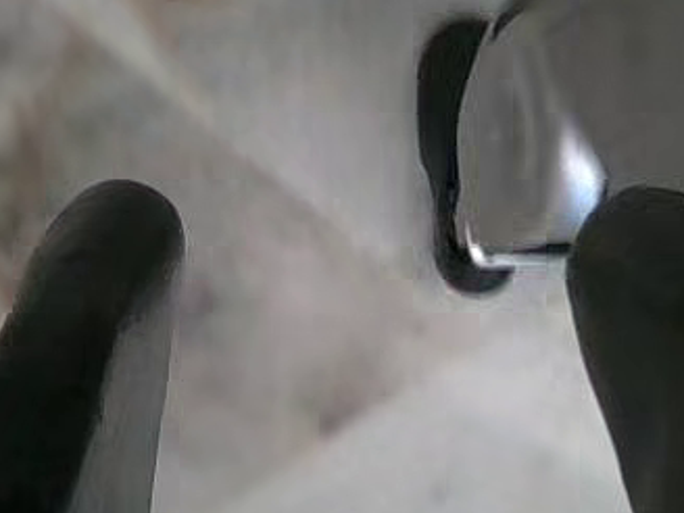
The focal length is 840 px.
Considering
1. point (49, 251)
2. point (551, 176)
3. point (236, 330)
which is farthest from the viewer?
point (236, 330)

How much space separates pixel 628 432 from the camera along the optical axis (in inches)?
3.56

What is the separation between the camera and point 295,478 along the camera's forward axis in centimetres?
65.5

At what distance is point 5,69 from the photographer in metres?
0.57

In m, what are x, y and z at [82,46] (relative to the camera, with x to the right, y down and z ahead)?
(-0.180, -0.145, 0.568)

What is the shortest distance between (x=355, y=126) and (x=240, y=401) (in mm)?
225

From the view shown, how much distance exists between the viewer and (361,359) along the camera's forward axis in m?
0.63

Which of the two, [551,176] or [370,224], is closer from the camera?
[551,176]

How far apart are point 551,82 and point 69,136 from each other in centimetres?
46.7

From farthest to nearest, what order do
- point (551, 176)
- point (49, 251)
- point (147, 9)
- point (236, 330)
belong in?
point (236, 330), point (147, 9), point (551, 176), point (49, 251)

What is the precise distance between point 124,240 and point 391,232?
1.688 ft

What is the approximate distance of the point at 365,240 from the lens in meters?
0.60

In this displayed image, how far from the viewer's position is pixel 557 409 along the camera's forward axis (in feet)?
2.09

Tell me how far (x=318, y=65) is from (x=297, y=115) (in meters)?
0.04

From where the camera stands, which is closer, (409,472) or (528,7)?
(528,7)

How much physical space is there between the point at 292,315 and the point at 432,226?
12.1cm

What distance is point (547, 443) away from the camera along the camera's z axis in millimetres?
644

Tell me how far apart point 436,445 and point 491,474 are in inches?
1.90

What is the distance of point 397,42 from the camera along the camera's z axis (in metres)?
0.56

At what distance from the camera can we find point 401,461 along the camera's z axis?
25.59 inches

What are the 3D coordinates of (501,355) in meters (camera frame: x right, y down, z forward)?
(0.116, 0.072, 0.625)

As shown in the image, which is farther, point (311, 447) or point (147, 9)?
point (311, 447)

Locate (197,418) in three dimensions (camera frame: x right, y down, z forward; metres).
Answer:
(-0.111, 0.123, 0.642)
